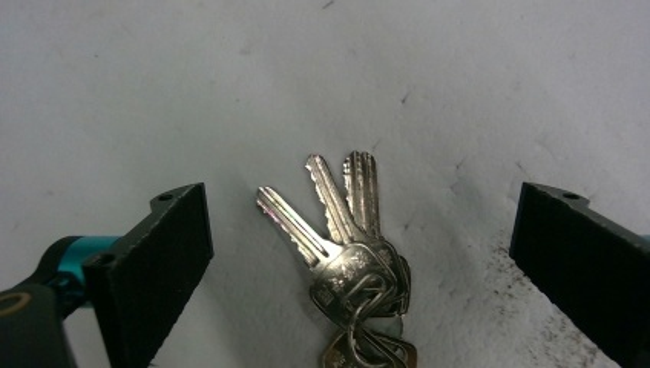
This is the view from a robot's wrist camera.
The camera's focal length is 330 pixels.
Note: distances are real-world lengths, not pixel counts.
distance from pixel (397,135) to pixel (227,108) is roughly 5.8cm
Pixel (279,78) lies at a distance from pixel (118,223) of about 7.2cm.
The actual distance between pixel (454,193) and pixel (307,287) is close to 5.7cm.
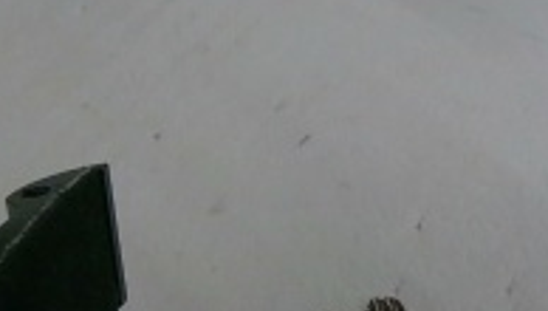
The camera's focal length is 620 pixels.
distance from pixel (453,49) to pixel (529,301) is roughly 8.5cm
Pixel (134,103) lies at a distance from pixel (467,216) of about 10.7cm.
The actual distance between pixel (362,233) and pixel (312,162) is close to 2.7cm.
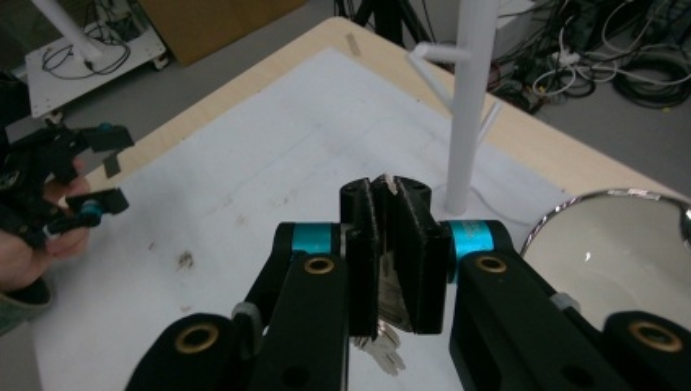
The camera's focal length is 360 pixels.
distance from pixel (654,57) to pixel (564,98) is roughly 32.6cm
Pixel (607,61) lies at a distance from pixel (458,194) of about 138.0cm.
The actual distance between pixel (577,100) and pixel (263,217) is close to 131.4cm.
